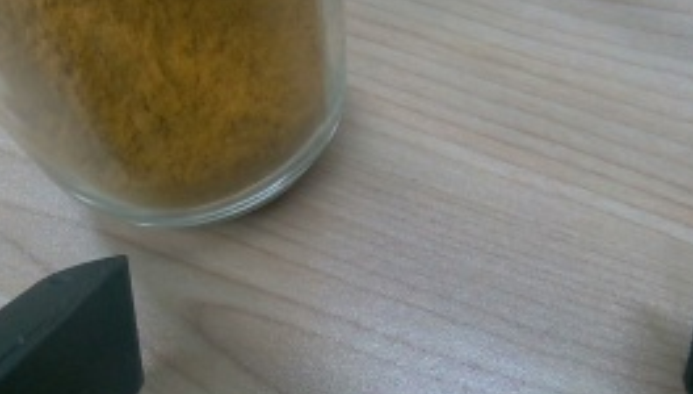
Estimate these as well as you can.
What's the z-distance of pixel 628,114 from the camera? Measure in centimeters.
7.9

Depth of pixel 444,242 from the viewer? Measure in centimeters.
6.8

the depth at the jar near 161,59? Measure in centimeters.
4.9

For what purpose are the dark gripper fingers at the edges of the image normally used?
They are normally used for grasping and holding objects.

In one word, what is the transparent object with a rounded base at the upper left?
Jar

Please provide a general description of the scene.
A clear glass jar containing a yellowish-brown powder stands on a pale surface with a wood-grain pattern. Its upper part lies outside the frame. Dark gripper fingers are partly visible at the lower left and at the right edge.

